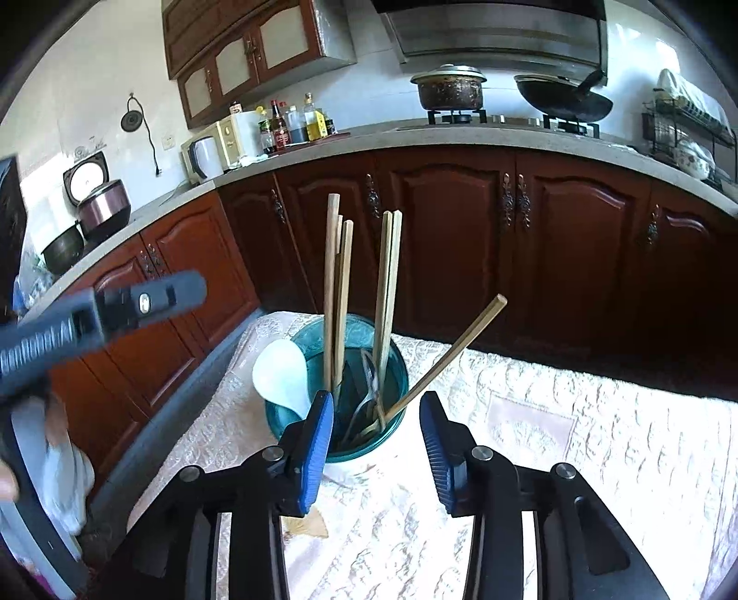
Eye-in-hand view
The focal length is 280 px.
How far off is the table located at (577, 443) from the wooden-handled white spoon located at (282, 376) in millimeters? 298 mm.
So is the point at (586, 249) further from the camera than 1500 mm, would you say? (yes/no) No.
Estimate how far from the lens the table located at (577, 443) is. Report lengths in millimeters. 219 mm.
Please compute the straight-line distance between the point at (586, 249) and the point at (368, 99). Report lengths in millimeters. 1123 mm.
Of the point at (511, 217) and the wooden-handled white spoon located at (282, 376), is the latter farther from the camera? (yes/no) No.
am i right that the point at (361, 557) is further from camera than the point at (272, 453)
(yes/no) Yes.
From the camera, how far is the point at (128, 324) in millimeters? 84 mm.
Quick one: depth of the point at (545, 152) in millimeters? 495 mm.
